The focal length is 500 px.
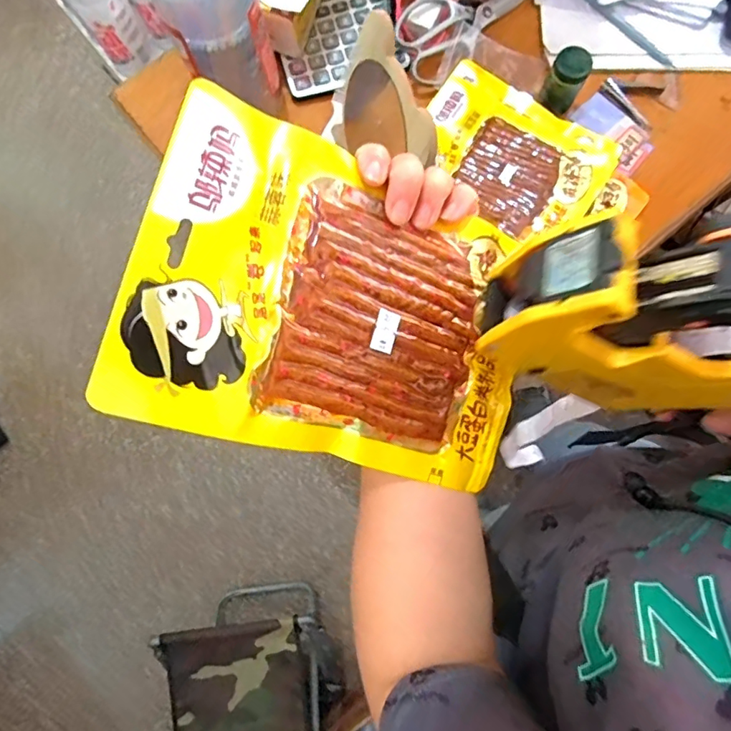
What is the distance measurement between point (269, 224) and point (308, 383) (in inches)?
3.22

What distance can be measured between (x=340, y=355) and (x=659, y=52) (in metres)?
0.642

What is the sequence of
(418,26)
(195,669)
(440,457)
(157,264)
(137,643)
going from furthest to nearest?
(137,643), (195,669), (418,26), (440,457), (157,264)

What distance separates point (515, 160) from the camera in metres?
0.575

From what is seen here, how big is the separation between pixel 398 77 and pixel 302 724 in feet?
3.363

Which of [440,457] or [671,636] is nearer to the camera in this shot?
[671,636]

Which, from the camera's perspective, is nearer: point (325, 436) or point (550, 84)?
point (325, 436)

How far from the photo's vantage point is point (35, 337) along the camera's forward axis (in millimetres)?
1368

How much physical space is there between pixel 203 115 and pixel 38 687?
4.750 feet

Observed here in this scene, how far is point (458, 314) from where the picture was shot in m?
0.281

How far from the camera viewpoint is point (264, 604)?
120.2 centimetres

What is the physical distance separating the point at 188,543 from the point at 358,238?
47.37 inches

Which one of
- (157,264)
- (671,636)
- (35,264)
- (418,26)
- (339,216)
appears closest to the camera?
(671,636)

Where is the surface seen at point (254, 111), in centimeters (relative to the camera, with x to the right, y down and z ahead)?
(-5.4, -12.5, 24.5)

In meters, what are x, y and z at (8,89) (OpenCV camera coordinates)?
(-1.077, -0.833, 1.504)

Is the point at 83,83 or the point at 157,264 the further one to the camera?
the point at 83,83

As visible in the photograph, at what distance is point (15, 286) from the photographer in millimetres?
1371

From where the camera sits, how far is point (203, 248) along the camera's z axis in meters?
0.233

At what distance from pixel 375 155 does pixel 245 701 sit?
3.360 feet

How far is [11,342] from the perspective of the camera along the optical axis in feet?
4.410

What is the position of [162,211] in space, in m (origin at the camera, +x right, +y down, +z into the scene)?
(-0.092, -0.069, 0.225)

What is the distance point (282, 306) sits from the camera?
9.74 inches

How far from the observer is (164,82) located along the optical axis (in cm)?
64.5
